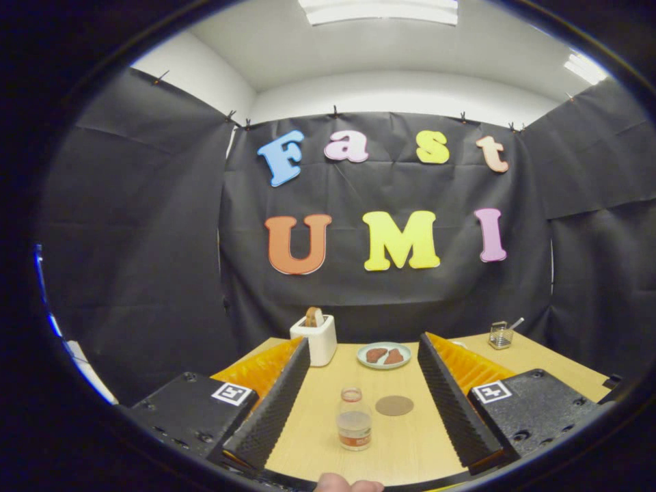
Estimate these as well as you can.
### In this picture, how far from the camera is the surface at x=284, y=308?
Roughly 99.6 cm.

### In this picture, how far from the camera is the surface at x=434, y=329?
Roughly 86.9 cm.

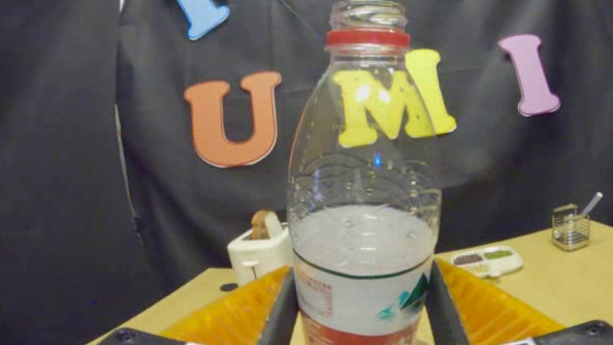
### In this picture, how far from the camera is the surface at x=324, y=317?
Roughly 12.3 cm.

### In this picture, how far from the camera is the surface at x=488, y=72?
Roughly 89.6 cm.

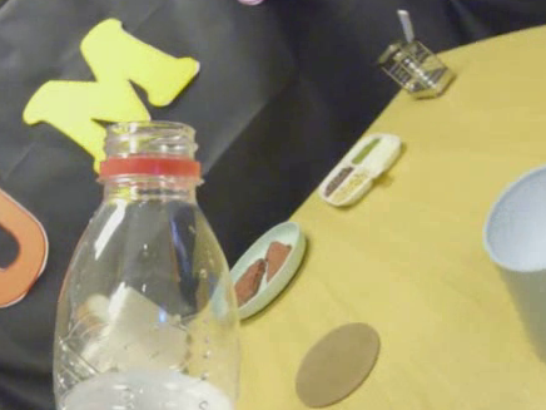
### In this picture, how far from the camera is the surface at x=198, y=273?
Roughly 10.3 cm.

### In this picture, how far from the camera is the surface at x=184, y=25?
Roughly 86.3 cm.

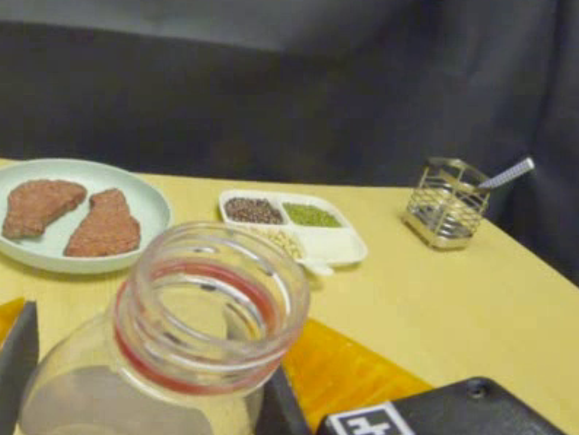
### In this picture, how far from the camera is the surface at x=261, y=123?
Roughly 71.2 cm.

### In this picture, how far from the camera is the surface at x=304, y=136?
Roughly 76.4 cm.

